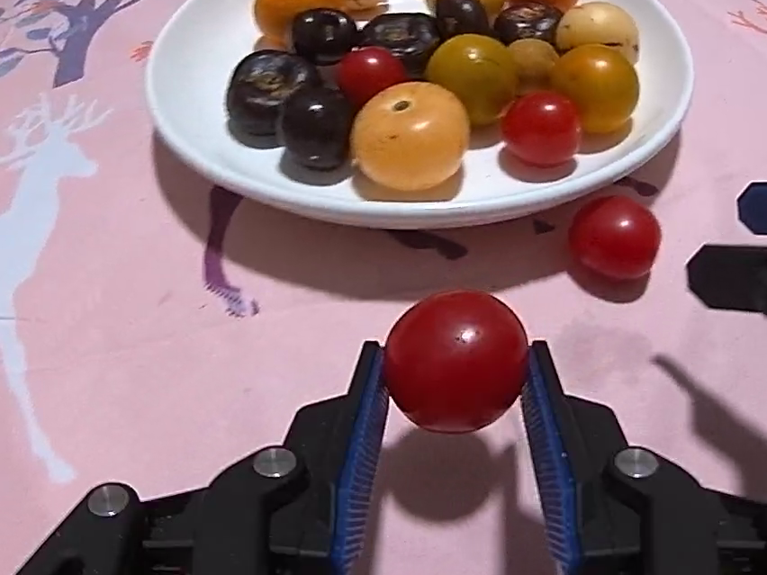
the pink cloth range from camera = 170 millimeters
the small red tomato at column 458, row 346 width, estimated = 29 millimeters
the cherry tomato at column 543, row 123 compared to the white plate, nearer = The cherry tomato
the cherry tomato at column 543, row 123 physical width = 29 millimeters
